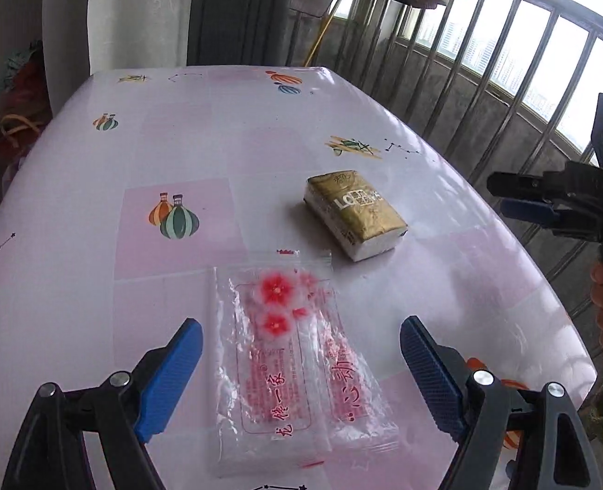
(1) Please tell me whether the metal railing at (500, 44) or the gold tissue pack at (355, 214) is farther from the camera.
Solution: The metal railing.
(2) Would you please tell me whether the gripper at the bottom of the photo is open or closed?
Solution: The gripper is open, with its two jaws apart.
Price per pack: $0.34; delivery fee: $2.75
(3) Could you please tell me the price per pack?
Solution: The price per pack is $0.34.
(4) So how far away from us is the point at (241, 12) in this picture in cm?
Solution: 67.9 centimetres.
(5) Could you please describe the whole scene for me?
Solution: A table with a pale pink covering decorated with hot air balloons stands beside a barred window. A clear plastic packet with red printing and a small gold and white pack rest on it. Black gripper jaws with blue pads reach in from the bottom, and part of another black tool is visible at the right.
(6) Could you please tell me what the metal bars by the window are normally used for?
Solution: They are normally used as a safety barrier to stop people or things from falling out.
